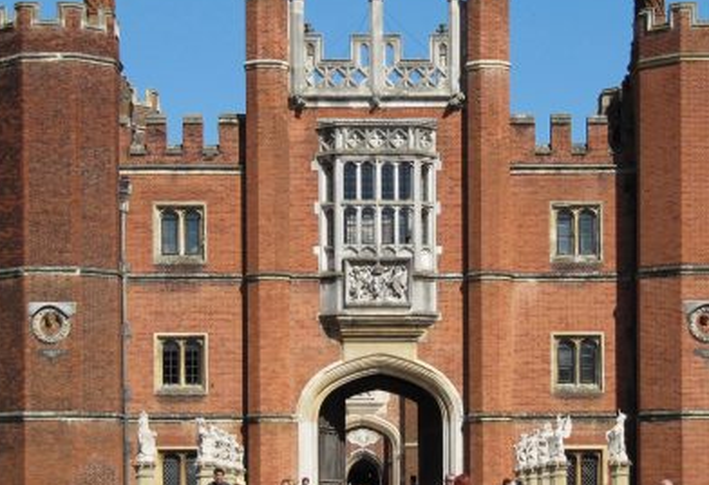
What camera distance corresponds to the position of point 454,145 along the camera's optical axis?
4742 cm

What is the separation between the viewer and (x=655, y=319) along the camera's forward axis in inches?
1824

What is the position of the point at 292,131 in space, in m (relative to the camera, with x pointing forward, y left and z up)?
(47.51, 1.29, 2.30)

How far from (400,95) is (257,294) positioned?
5036 mm

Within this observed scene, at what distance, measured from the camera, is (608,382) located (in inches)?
1861

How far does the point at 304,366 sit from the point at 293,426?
4.07 ft

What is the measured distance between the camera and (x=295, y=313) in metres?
47.4

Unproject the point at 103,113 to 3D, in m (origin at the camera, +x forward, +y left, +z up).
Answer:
(46.70, 5.09, 2.63)

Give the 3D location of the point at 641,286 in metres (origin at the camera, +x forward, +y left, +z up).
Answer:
(46.62, -5.82, -0.90)

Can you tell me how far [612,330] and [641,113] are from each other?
14.8 ft

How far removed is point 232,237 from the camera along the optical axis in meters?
47.6

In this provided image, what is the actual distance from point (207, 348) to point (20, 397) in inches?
160

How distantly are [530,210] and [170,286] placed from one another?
7593 mm

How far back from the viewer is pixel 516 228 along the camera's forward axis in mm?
47408

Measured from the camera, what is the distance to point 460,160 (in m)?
47.4

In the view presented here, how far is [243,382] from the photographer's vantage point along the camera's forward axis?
4747 cm

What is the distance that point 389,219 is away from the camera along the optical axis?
47.3m

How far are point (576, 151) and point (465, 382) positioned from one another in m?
5.30
